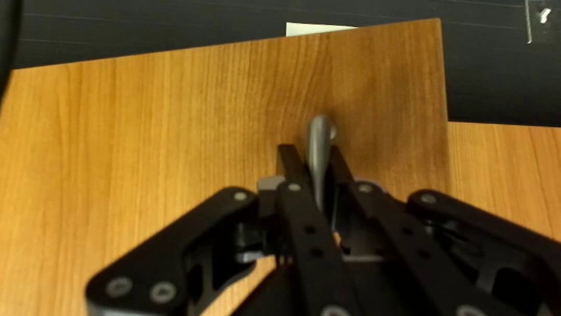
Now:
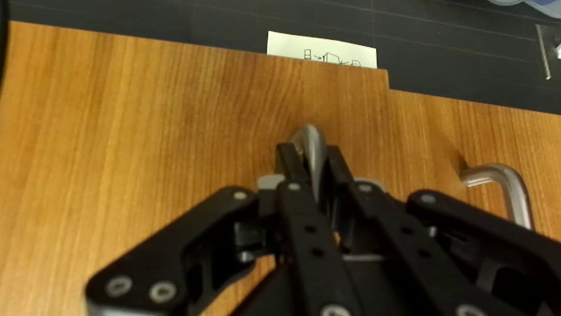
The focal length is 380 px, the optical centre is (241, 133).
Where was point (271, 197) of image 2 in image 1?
on the gripper
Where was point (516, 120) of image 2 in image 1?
[453, 130]
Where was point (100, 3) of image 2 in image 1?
[147, 11]
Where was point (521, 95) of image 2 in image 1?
[505, 59]
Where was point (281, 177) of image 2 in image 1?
on the gripper
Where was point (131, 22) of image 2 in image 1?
[174, 25]
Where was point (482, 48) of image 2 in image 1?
[472, 19]
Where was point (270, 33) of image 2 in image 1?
[288, 24]
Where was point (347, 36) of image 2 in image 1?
[354, 20]
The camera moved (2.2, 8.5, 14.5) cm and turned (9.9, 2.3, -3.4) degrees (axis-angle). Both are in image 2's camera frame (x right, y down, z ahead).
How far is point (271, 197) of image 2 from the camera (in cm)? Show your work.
In image 1: it moves with the camera, so can't triangulate
Estimated depth: about 13.0 cm
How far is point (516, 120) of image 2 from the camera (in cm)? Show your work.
In image 1: (453, 130)
Lens distortion: small
With the camera's turn undone = (453, 130) rotated by (-9.9, -2.3, 3.4) degrees = (435, 208)
Parallax in y = 208 - 120 = 88 px
Pixels from centre = 208 - 133 = 75 px
Depth = (focal length * move down - pixels from centre * move ahead) / parallax = (380 * 8.5 - 75 * 14.5) / 88 = (3230 - 1087.5) / 88 = 2142.5 / 88 = 24.3 cm
